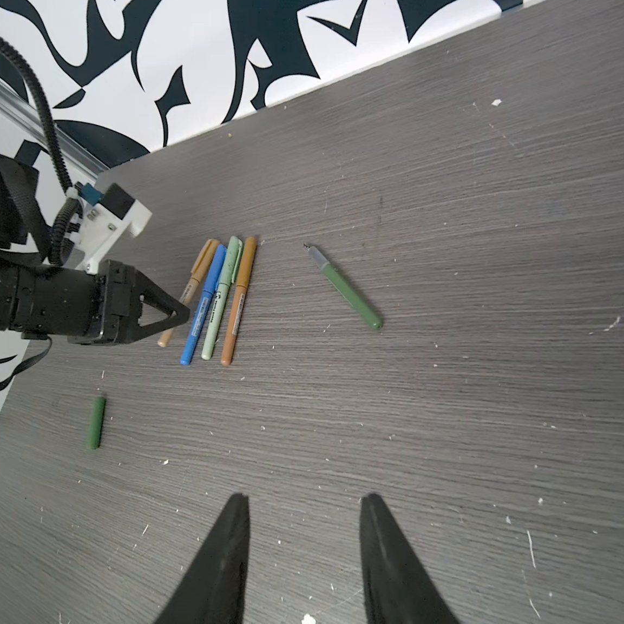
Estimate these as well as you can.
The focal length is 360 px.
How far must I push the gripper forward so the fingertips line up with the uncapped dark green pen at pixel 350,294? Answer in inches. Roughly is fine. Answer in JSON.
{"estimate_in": 9}
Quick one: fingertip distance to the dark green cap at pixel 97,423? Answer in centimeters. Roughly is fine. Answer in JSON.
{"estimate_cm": 43}
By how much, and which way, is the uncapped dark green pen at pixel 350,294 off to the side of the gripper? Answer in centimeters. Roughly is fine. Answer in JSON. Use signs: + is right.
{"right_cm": 4}
